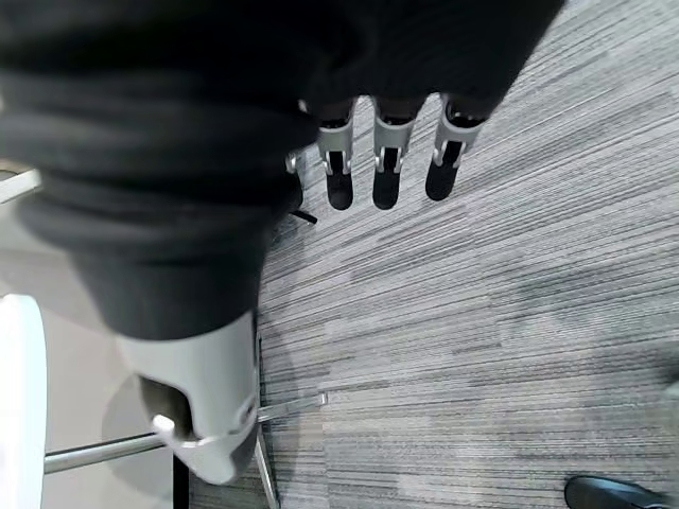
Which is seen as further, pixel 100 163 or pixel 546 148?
pixel 546 148

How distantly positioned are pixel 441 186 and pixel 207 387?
0.156 meters

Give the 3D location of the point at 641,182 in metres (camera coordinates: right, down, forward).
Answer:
(0.490, -0.135, 0.515)

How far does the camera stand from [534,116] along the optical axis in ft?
2.015

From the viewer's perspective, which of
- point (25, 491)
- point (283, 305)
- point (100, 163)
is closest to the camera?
point (100, 163)

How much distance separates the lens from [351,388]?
0.774 m

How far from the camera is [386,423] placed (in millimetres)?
713

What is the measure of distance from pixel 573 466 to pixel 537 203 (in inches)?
16.98

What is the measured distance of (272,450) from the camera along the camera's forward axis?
2.952 feet

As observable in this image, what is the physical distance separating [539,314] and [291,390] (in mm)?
600

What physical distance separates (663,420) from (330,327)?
594 millimetres

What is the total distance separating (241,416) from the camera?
90mm

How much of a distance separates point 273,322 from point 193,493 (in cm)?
64.1

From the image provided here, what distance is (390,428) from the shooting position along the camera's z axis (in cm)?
70.5

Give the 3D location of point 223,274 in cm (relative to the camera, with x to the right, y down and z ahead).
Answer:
(-1.8, 0.1, 6.1)

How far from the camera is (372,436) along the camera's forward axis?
28.72 inches

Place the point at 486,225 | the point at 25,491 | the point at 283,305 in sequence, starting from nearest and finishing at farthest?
the point at 25,491, the point at 486,225, the point at 283,305

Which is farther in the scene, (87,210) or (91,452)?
(91,452)

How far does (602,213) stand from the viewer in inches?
21.21

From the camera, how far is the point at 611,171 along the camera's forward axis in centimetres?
53.8

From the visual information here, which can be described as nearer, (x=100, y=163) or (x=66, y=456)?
(x=100, y=163)

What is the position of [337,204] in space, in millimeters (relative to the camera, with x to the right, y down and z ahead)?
(8, -39, 198)

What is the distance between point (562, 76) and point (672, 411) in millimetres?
564
